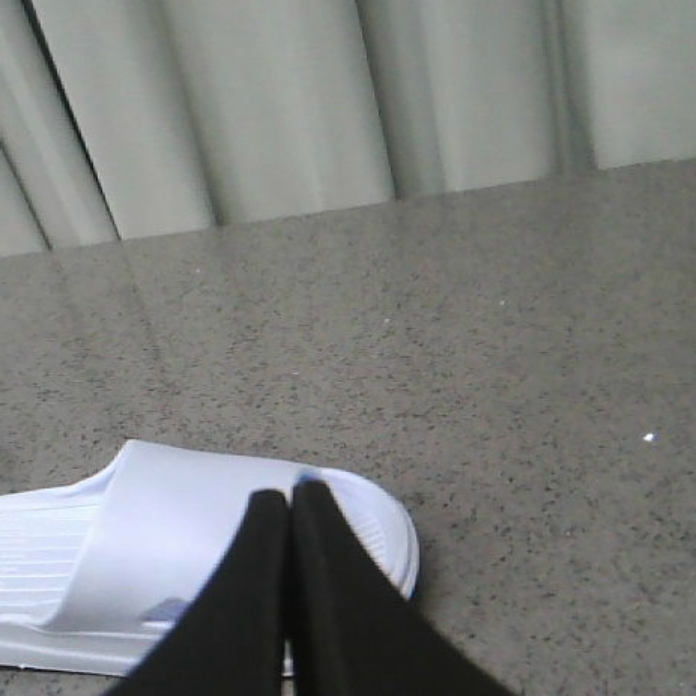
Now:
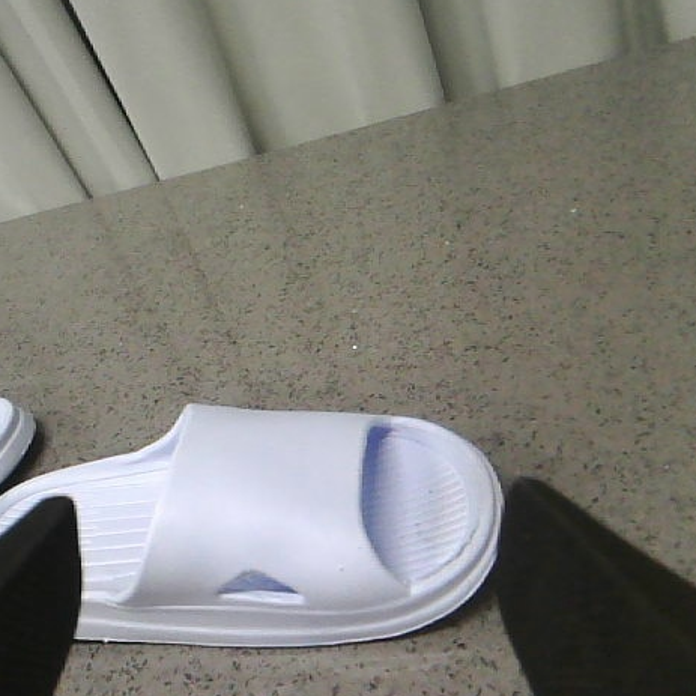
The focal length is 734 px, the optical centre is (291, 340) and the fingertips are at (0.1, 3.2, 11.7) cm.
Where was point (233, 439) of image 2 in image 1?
[169, 474]
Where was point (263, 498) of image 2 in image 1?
[193, 530]
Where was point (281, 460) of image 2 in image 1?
[213, 497]
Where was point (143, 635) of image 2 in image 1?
[60, 662]
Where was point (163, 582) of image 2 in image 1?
[85, 607]
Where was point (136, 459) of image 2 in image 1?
[69, 492]
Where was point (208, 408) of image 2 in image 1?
[146, 445]
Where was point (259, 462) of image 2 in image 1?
[191, 497]
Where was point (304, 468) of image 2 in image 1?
[234, 505]
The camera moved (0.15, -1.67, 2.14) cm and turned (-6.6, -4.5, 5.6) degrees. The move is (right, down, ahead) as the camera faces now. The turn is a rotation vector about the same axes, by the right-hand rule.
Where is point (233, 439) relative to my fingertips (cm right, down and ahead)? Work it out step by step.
Match in image 1: (169, 474)
Lens distortion: small
Without the rotation = (169, 474) rotated by (6.6, 4.5, -5.6) degrees = (238, 395)
Parallax in y = 395 - 439 = -44 px
Pixels from centre = 395 - 340 = 55 px
Depth = (focal length * move down - pixels from centre * move ahead) / parallax = (734 * (-1.67) - 55 * 2.14) / (-44) = (-1225.78 - 117.7) / (-44) = -1343.48 / (-44) = 30.5 cm
Right of the camera = (x - centre x) * depth / focal length = (233 - 291) * 30.5 / 734 = -2.4 cm
Down from the camera = (y - centre y) * depth / focal length = (439 - 340) * 30.5 / 734 = 4.1 cm
Offset = (right, down, depth) - fingertips = (-2.4, 4.1, 30.5) - (0.1, 3.2, 11.7) = (-2.5, 0.9, 18.8) cm
Between the fingers? no
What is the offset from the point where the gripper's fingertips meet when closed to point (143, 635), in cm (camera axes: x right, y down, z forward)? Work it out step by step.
Match in image 1: (60, 662)
Lens distortion: small
Without the rotation = (60, 662) rotated by (6.6, 4.5, -5.6) degrees = (157, 577)
Parallax in y = 577 - 635 = -58 px
Pixels from centre = 577 - 340 = 237 px
Depth = (focal length * move down - pixels from centre * move ahead) / parallax = (734 * (-1.67) - 237 * 2.14) / (-58) = (-1225.78 - 507.18) / (-58) = -1732.96 / (-58) = 29.9 cm
Right of the camera ~ -6.0 cm
Down from the camera ~ 11.9 cm
Offset = (right, down, depth) - fingertips = (-6.0, 11.9, 29.9) - (0.1, 3.2, 11.7) = (-6.1, 8.7, 18.2) cm
Between the fingers? no
